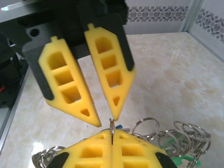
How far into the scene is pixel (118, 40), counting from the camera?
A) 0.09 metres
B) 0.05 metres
A)

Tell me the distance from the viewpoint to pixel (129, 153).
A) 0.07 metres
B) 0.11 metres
A)

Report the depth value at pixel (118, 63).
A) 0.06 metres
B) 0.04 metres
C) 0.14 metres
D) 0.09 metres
D)

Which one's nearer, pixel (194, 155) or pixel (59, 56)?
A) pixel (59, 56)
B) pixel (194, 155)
A)

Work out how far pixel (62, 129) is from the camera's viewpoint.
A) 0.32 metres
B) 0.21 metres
A)

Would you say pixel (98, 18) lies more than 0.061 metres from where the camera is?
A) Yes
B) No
A)

